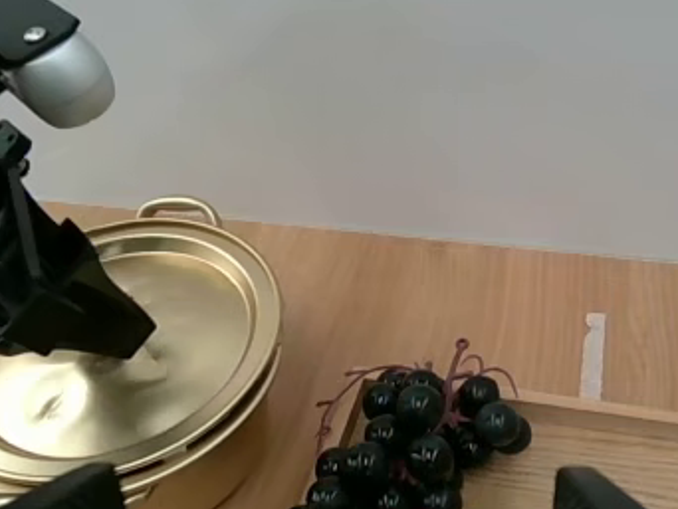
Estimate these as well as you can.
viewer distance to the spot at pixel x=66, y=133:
22.8 inches
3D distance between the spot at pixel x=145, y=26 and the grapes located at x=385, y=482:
12.9 inches
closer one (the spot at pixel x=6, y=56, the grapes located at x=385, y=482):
the spot at pixel x=6, y=56
